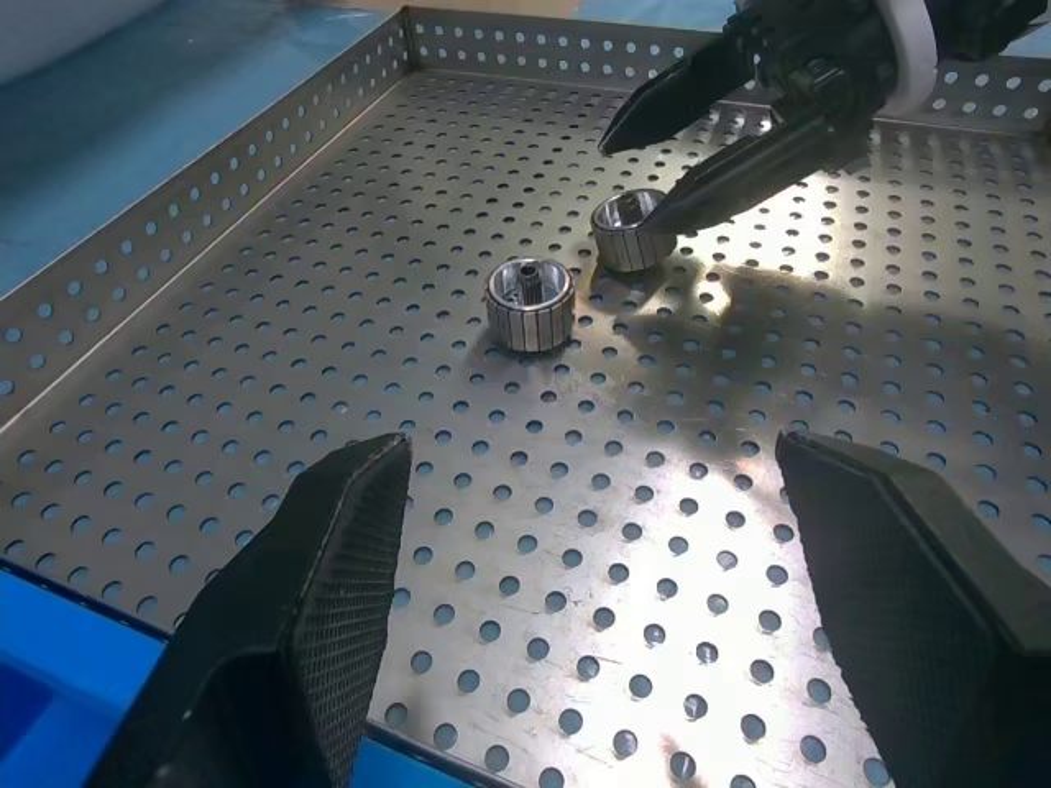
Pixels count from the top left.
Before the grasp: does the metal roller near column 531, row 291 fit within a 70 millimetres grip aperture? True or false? true
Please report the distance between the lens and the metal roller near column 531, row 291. It's about 9.8 inches away.
